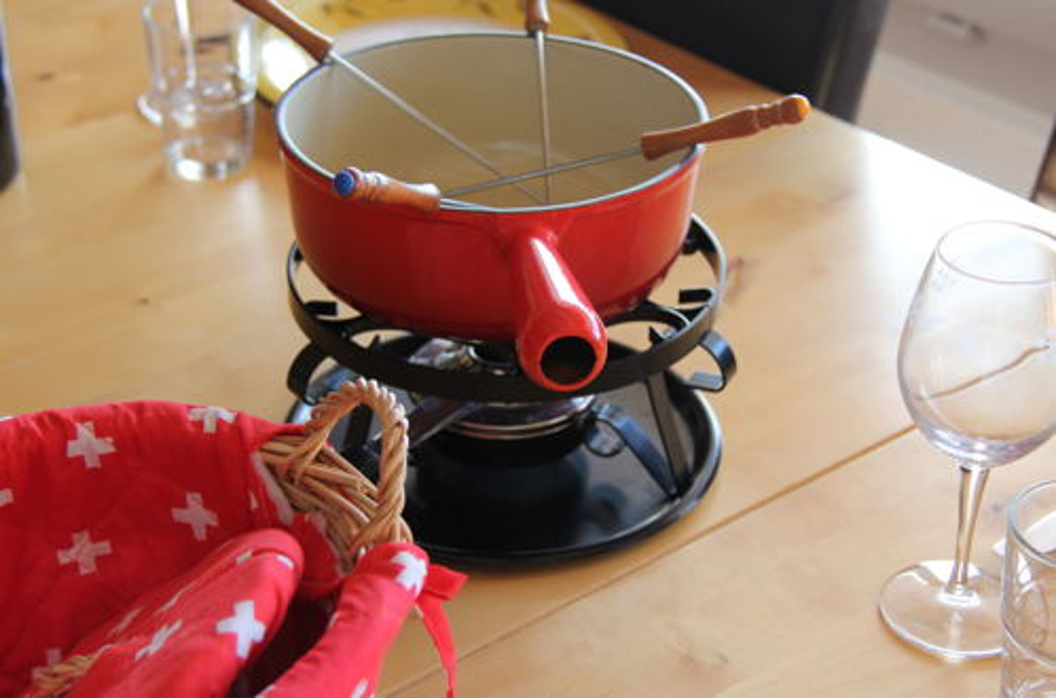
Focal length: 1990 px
(1) how far away is the black fondue stand from the camera in this shot
[A] 43.1 inches [B] 22.4 inches [C] 82.9 inches
Solution: A
(2) What is the direct line distance between the point at x=403, y=136 and the black fondue stand at x=525, y=430?
[A] 7.3 inches [B] 13.7 inches [C] 47.9 inches [D] 25.6 inches
Solution: A
(3) How far from the camera would you say the black burner base at x=561, y=483 is?
[A] 278.6 inches [B] 79.6 inches [C] 148.9 inches [D] 42.5 inches
Solution: D
(4) What's the 3D distance the point at x=485, y=53 to the black burner base at x=561, y=483?
[A] 19.6 inches [B] 9.8 inches [C] 4.9 inches
Solution: B
